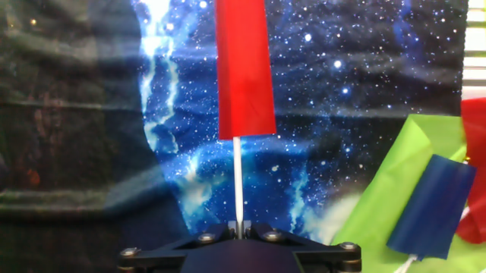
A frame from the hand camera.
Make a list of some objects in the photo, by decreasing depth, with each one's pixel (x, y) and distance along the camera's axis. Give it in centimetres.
- galaxy print cloth: [348, 75], 47.2 cm
- green fabric: [373, 218], 47.0 cm
- blue flag: [428, 223], 46.9 cm

